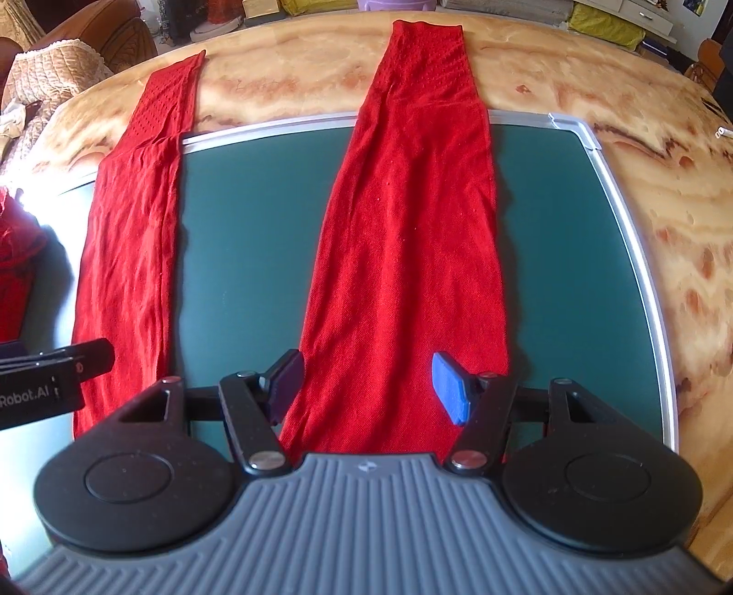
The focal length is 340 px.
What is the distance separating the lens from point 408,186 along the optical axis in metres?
0.24

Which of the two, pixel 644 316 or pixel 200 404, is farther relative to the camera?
pixel 644 316

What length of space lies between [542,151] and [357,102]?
0.19 m

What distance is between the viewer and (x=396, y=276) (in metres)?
0.22

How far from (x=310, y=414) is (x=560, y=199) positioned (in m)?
0.25

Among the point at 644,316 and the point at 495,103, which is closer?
the point at 644,316

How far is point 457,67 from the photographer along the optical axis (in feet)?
1.09

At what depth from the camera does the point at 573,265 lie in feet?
0.74

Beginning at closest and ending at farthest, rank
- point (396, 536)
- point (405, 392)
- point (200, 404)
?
point (396, 536)
point (200, 404)
point (405, 392)

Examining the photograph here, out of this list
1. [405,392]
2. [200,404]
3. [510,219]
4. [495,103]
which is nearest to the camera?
[200,404]

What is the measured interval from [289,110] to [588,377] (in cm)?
35.9

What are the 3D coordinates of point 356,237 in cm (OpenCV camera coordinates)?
(-0.9, -3.0, 23.6)

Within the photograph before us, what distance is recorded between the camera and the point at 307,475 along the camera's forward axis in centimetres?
5.3

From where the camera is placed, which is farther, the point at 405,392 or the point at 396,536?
the point at 405,392

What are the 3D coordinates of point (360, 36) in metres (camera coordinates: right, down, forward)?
(-0.012, -0.328, 0.374)

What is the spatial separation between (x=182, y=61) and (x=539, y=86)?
0.51m

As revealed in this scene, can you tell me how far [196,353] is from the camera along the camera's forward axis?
8.32 inches

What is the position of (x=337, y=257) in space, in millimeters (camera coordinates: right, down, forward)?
(-22, -16, 231)

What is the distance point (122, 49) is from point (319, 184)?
1.34 m

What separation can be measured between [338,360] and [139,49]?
1.53 meters

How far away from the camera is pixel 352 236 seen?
0.776 ft

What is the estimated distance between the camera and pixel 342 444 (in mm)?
184

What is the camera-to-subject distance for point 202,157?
0.917ft
